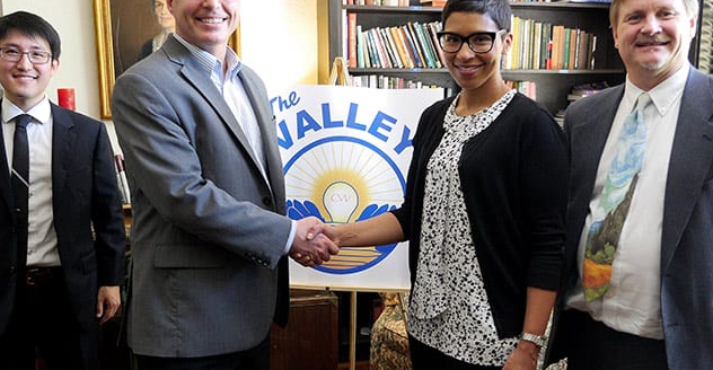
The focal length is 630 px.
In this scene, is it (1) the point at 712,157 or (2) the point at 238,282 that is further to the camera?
(2) the point at 238,282

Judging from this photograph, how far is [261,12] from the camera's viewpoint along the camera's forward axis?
3276 mm

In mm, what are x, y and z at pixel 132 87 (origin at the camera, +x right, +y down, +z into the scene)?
(-498, -217, 1393)

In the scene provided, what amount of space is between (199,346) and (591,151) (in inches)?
39.9

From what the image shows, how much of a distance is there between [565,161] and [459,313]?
1.27ft

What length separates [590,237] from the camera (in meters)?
1.40

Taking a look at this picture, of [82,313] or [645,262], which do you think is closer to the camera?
[645,262]

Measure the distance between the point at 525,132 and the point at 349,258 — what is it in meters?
1.08

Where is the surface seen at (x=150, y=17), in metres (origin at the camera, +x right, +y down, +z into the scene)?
(-1.02, -0.83, 3.11)

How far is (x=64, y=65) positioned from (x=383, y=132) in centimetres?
182

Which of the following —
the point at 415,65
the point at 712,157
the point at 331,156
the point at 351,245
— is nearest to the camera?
the point at 712,157

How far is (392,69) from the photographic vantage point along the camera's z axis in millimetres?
3301

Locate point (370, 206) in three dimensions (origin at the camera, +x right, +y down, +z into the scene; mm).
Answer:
(50, 77, 2208)

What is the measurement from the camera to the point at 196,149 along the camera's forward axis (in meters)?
1.44

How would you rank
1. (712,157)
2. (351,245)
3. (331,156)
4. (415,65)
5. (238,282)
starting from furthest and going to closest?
(415,65), (331,156), (351,245), (238,282), (712,157)

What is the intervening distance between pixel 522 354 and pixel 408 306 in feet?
0.96

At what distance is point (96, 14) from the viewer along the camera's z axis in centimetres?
304

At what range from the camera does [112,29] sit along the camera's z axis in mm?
3087

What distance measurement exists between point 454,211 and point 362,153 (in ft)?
3.00

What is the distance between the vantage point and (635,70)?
1369 mm

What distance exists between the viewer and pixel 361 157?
7.26 ft

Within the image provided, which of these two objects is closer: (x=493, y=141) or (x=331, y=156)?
(x=493, y=141)

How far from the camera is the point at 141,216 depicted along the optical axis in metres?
1.49
